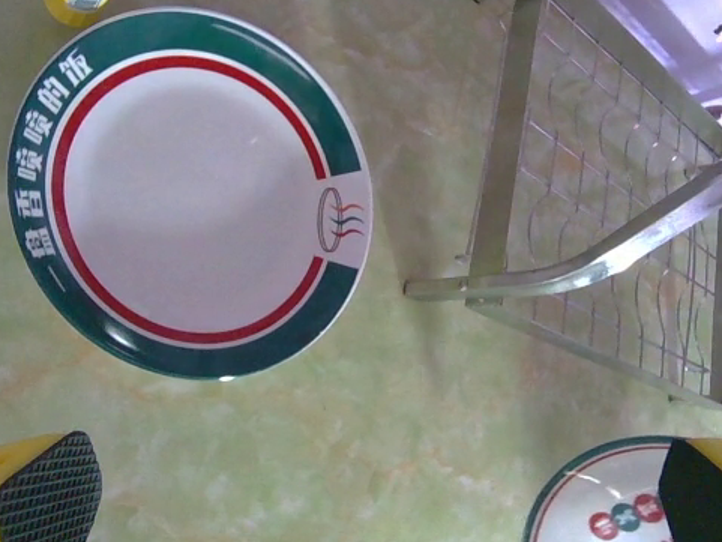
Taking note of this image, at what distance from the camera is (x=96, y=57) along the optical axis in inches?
11.32

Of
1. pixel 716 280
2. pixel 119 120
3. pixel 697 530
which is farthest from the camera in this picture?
pixel 716 280

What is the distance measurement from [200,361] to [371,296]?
0.132 m

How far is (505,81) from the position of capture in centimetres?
42.6

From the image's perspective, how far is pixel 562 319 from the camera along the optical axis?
519mm

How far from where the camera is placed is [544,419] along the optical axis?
1.631 feet

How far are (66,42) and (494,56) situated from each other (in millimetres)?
337

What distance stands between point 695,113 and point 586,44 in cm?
15.7

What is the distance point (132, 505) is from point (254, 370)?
0.290 feet

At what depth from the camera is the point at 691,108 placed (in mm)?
583

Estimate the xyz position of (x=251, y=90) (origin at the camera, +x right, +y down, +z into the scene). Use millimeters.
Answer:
(-65, -107, 347)

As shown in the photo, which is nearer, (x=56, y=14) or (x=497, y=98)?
(x=56, y=14)

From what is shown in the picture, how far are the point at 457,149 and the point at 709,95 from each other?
425mm

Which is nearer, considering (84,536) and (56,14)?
(84,536)

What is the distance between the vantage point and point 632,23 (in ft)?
1.986

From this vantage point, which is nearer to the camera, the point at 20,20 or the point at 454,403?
the point at 20,20

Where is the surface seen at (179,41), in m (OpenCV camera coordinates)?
(-0.099, -0.125, 0.316)

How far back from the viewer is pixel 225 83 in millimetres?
338

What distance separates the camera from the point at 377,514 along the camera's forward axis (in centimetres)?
39.1

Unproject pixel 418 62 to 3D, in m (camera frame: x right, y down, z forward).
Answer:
(0.044, -0.159, 0.442)

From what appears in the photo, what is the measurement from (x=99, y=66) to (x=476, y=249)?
0.248m

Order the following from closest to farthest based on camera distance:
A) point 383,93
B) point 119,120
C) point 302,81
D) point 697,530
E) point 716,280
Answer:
point 697,530
point 119,120
point 302,81
point 383,93
point 716,280

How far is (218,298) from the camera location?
33.0 centimetres
